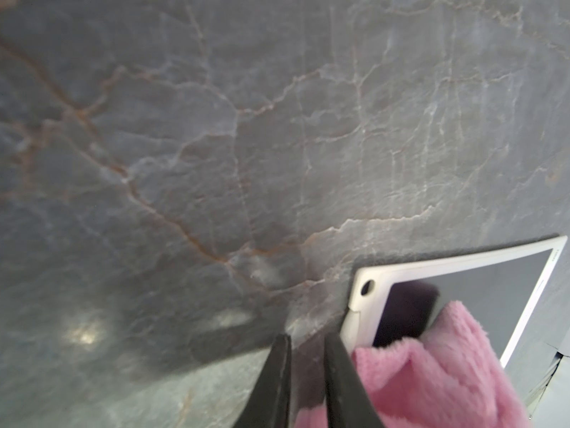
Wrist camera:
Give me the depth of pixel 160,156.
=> ~0.062 metres.
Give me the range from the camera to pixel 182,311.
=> ~0.078 metres.
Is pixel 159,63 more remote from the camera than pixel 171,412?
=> Nope.
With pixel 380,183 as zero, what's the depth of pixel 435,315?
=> ~0.045 metres.
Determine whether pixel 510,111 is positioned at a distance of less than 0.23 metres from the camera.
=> Yep.
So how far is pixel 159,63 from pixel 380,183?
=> ~0.080 metres.
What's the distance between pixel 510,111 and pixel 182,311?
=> ~0.169 metres.
